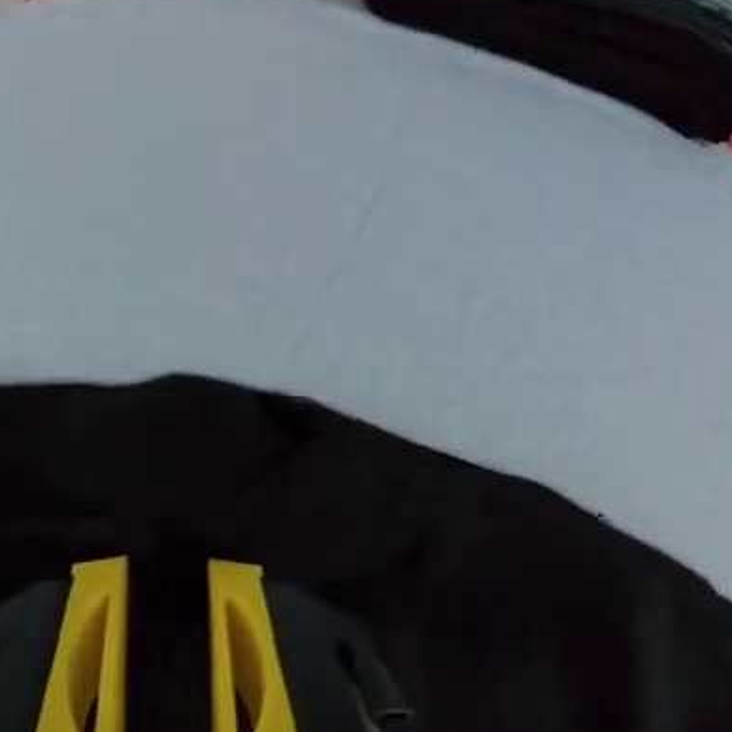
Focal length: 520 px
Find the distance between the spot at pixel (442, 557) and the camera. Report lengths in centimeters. 31.5 centimeters
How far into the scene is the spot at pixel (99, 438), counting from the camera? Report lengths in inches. 13.4 inches
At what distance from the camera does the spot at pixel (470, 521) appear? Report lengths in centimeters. 33.1 centimeters
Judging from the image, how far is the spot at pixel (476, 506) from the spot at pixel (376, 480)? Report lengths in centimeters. 6.7 centimeters
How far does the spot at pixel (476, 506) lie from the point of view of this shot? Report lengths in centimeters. 33.9 centimeters
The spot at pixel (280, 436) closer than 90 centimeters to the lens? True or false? True
